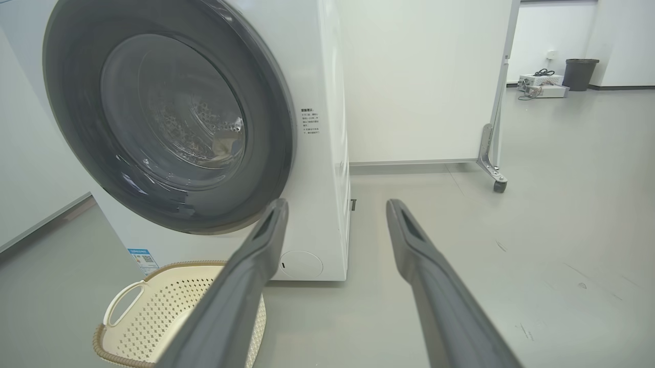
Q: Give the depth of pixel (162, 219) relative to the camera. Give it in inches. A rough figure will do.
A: Approx. 21 in
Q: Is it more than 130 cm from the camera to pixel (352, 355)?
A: No
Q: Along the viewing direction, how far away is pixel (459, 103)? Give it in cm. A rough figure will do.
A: Approx. 98 cm
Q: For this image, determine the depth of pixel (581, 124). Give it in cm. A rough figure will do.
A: Approx. 159 cm
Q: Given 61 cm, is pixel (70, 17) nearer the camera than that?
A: Yes
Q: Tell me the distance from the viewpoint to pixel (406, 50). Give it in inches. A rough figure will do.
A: Approx. 36 in
